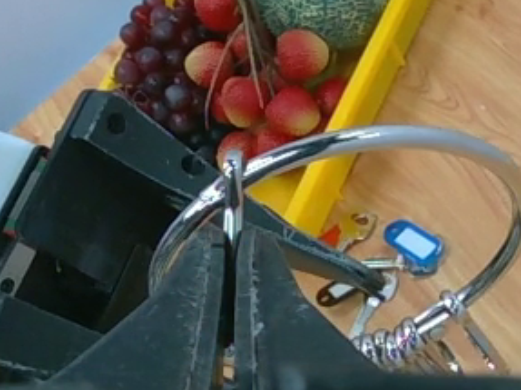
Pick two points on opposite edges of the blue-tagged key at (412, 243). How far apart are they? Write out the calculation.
Physical size ≈ 4.5 cm
Edge pixels: (392, 223), (437, 268)
Apparent size = √((437 - 392)² + (268 - 223)²) = 64 px
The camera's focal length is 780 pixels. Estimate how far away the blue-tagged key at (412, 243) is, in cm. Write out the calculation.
Depth = focal length × physical size / apparent size = 780 × 4.5 / 64 = 54.8 cm
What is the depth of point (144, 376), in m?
0.079
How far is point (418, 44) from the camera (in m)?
0.634
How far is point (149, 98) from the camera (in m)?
0.625
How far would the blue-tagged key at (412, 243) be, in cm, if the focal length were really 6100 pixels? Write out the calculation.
Depth = focal length × physical size / apparent size = 6100 × 4.5 / 64 = 428.9 cm
